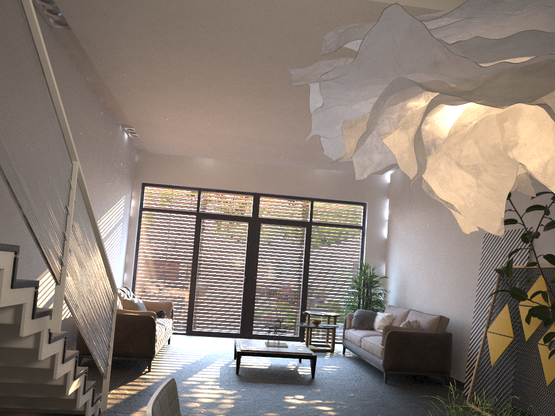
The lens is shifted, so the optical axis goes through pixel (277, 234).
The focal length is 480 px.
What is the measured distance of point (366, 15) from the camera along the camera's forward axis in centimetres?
383

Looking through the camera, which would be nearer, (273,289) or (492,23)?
(492,23)

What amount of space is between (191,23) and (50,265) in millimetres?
2605

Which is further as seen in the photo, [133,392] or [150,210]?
[150,210]

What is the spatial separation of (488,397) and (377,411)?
147 cm

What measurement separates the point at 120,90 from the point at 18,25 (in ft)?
13.6

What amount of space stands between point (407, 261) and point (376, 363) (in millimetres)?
2633

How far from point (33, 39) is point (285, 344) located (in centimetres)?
538

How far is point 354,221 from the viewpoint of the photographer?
9.96m

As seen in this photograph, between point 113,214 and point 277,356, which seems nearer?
point 277,356

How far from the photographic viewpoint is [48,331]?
275 cm

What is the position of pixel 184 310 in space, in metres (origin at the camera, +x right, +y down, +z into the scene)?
(-1.84, 1.49, 9.44)

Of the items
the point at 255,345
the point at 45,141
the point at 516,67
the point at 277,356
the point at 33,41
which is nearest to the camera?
the point at 516,67

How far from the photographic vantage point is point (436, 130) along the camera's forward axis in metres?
1.42

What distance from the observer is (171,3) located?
387 centimetres

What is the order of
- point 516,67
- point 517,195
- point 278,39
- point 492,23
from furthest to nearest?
1. point 517,195
2. point 278,39
3. point 492,23
4. point 516,67

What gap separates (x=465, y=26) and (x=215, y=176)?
8.67m

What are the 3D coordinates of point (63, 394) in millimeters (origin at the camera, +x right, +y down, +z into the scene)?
(-1584, 1180, 3546)

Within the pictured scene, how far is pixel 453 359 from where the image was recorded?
21.9 feet

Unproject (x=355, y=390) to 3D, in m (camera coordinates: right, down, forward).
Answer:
(0.94, 1.86, 5.73)

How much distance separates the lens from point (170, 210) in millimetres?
9490

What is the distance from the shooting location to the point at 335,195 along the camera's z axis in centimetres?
978

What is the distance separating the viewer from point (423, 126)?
4.60 ft
